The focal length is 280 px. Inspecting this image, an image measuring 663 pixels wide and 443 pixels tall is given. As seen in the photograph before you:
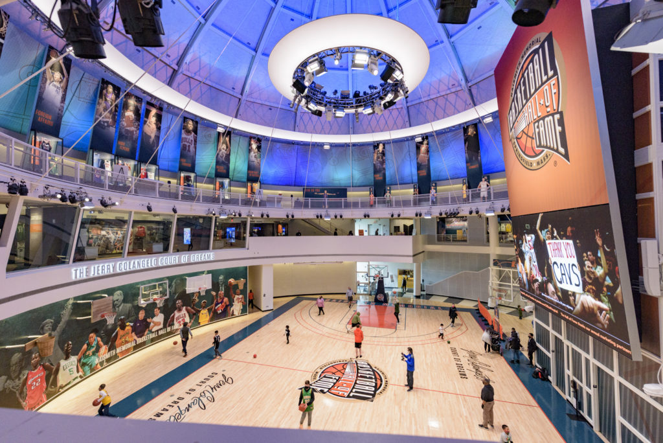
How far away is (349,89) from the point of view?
84.0 ft

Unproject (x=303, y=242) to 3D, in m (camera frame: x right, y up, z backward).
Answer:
(-2.23, -1.71, -22.98)

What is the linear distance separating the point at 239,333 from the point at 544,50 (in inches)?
724

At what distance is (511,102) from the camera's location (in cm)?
976

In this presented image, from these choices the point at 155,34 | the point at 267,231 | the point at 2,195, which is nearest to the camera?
the point at 155,34

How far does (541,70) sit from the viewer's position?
299 inches

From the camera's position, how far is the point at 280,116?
26.5m

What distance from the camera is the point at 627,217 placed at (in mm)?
6051

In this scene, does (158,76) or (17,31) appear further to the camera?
(158,76)

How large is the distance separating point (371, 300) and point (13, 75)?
80.7ft

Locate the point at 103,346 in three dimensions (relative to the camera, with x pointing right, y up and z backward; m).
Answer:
(-10.33, -5.66, -12.85)

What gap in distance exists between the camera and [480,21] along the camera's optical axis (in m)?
18.5

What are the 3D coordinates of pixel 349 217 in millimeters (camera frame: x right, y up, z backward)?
(1587, 306, -24359)

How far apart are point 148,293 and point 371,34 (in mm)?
16519

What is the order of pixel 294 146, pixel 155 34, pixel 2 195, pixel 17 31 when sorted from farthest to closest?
pixel 294 146 → pixel 17 31 → pixel 2 195 → pixel 155 34

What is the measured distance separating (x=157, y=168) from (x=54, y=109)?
764 cm

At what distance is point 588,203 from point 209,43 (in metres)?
22.9

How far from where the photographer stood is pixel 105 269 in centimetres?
1230

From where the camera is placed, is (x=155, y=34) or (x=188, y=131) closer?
(x=155, y=34)

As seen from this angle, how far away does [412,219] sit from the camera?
27609 mm

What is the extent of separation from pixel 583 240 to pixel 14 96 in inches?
836

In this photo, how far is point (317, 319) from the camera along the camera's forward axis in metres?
19.1
